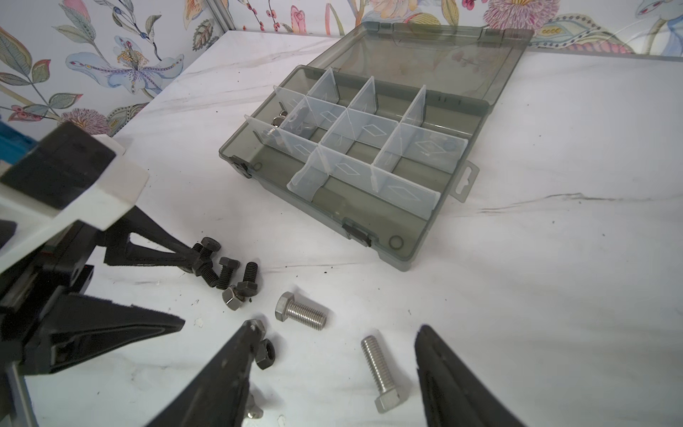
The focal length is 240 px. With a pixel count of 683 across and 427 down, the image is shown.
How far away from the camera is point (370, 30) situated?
0.493 meters

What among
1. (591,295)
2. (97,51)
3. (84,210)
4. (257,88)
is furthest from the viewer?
(97,51)

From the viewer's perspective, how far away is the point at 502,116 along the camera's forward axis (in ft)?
1.013

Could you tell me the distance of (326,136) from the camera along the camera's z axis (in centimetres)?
29.0

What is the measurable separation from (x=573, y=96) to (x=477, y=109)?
13.7 cm

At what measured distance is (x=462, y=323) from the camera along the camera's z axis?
21.4 cm

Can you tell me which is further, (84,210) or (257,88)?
(257,88)

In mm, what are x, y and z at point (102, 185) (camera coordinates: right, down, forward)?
(-121, -8, 125)

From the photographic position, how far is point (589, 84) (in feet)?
0.976

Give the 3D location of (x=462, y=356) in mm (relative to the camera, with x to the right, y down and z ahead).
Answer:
(110, 123, 203)

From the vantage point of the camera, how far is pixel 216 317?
277mm

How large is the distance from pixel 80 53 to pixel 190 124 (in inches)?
11.84

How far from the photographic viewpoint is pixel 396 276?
0.247 m

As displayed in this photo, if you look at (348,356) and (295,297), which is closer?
(348,356)

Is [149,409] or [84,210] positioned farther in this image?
[149,409]

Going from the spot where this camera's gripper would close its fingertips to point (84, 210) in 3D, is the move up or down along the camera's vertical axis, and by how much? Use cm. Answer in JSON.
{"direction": "up", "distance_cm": 4.6}

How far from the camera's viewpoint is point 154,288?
0.320m

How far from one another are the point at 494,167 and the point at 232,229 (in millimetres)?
341

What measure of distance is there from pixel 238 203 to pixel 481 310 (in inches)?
12.57

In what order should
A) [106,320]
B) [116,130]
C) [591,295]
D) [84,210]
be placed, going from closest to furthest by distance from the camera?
[84,210]
[106,320]
[591,295]
[116,130]

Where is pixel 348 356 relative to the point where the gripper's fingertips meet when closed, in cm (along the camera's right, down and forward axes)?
(1.5, 8.6, 12.9)

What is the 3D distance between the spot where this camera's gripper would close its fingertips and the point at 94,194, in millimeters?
139

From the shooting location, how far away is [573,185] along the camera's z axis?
0.245 meters

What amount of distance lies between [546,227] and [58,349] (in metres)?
0.402

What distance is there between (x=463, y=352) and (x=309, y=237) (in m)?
0.186

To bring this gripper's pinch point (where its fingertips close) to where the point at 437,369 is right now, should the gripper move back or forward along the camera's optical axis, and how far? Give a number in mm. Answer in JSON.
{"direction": "back", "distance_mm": 18}

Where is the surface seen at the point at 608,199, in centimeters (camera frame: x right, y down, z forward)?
(26.6, -0.1, 23.1)
